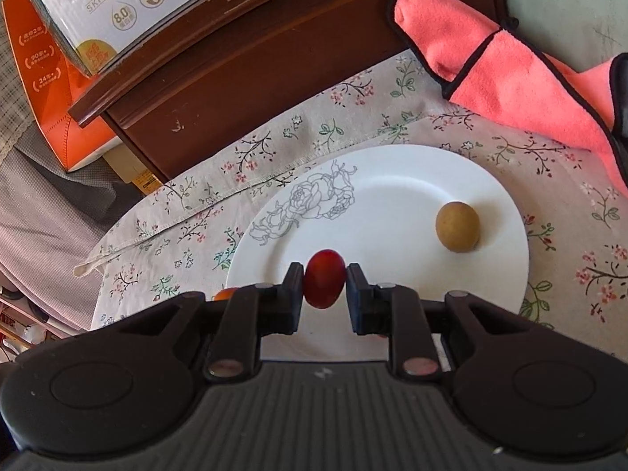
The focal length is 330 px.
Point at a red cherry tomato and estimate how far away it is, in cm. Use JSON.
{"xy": [325, 272], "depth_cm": 13.2}
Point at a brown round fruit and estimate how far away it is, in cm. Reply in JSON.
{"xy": [456, 220], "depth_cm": 17.8}
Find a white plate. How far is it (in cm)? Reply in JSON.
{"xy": [370, 204], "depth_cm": 24.3}
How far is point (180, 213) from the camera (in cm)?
33.6
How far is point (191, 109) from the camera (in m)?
0.313
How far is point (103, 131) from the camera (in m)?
0.390
